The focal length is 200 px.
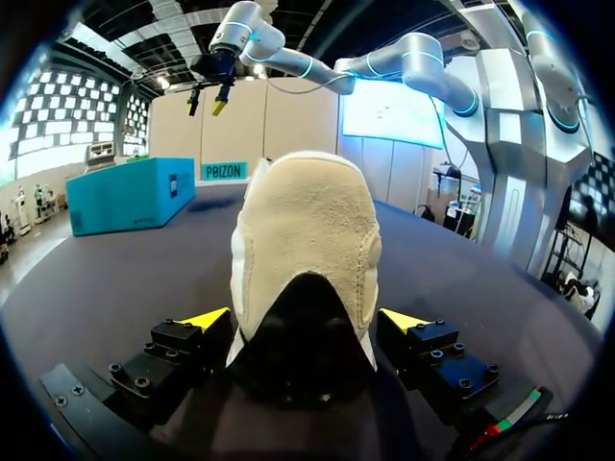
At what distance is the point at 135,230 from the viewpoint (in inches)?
12.33

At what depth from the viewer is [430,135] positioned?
1.499 m

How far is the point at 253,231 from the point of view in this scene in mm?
62

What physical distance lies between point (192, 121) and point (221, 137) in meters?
0.473

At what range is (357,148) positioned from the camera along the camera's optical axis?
2115 millimetres

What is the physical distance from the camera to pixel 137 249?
241 mm

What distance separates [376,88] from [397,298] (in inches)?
84.87

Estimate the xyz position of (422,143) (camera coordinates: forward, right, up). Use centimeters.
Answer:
(158.0, 112.3, 88.5)

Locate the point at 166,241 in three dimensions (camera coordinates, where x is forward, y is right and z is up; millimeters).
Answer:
(278, -229, -10)

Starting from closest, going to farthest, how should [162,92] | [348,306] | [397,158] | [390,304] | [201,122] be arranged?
[348,306] < [390,304] < [201,122] < [397,158] < [162,92]

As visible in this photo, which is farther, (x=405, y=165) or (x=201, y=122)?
(x=405, y=165)

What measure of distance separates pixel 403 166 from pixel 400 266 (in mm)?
2629

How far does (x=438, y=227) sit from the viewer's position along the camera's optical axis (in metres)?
0.437

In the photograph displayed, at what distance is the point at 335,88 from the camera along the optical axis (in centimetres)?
65.4

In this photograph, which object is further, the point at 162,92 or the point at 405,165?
the point at 162,92

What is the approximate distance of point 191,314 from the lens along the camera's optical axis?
14.5 centimetres

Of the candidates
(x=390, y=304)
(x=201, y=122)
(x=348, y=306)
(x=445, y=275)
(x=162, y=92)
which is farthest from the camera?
(x=162, y=92)

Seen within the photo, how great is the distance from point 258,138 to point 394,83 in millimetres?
1600

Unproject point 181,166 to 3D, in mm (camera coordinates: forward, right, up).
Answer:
(457, -340, 188)

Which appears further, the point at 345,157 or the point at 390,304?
the point at 345,157

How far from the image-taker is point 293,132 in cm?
202.6

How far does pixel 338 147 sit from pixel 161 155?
220.6cm

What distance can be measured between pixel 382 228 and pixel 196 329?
0.387 m
